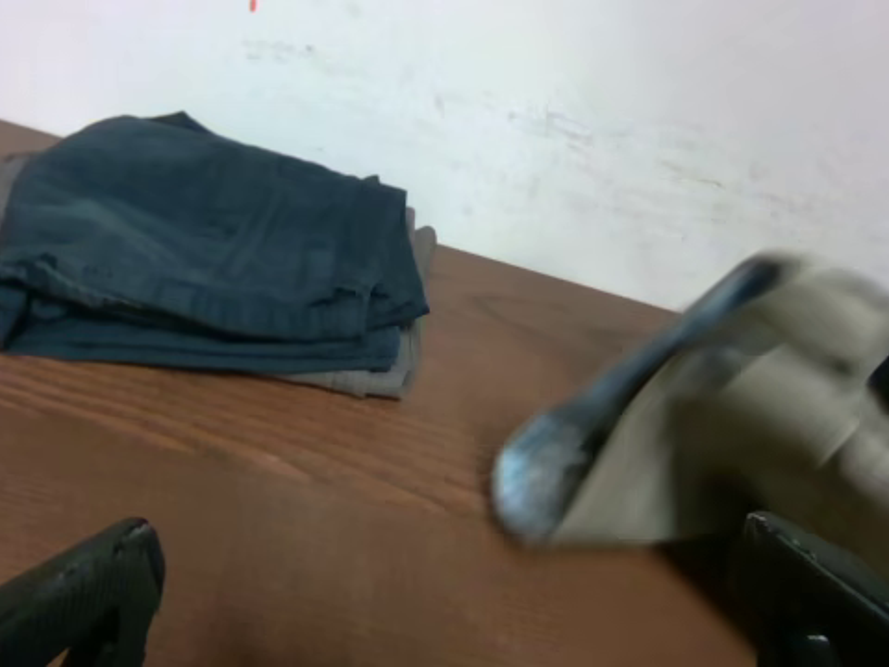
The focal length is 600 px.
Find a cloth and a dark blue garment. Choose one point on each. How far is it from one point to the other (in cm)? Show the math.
Cloth: pixel (754, 428), depth ≈ 27.2 cm
Dark blue garment: pixel (195, 252), depth ≈ 38.1 cm
Difference in the image plane ≈ 31.5 cm
Depth difference = 38.1 − 27.2 = 10.9 cm
Distance = √(difference in the image plane² + depth difference²) = √(31.5² + 10.9²) = 33.3 cm
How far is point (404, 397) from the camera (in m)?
0.393
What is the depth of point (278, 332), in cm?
35.9
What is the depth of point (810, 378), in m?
0.260
